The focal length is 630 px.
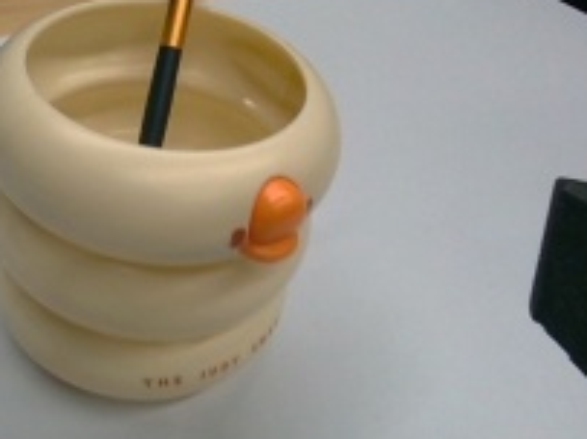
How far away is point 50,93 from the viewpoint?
0.192m

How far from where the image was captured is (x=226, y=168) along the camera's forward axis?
0.147 metres

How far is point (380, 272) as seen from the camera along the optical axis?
27.8 centimetres

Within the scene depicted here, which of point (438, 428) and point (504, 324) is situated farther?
point (504, 324)

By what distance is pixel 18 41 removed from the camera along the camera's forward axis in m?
0.160

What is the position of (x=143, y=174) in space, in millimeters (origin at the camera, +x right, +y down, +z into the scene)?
(-34, -10, 140)

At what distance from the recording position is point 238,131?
8.79 inches

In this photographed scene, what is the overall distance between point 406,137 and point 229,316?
0.215 metres

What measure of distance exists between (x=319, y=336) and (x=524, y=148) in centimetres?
20.6

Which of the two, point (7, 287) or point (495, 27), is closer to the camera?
point (7, 287)

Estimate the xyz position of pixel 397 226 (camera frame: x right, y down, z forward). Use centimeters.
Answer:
(4.6, 0.3, 30.4)

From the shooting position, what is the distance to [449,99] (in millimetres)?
408

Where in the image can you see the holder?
[146, 244]

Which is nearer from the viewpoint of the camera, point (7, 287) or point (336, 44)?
point (7, 287)

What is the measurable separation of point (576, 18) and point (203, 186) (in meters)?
0.522

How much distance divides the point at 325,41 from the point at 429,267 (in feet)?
0.652

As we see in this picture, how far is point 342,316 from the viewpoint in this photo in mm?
254

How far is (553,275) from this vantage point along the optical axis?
0.316ft
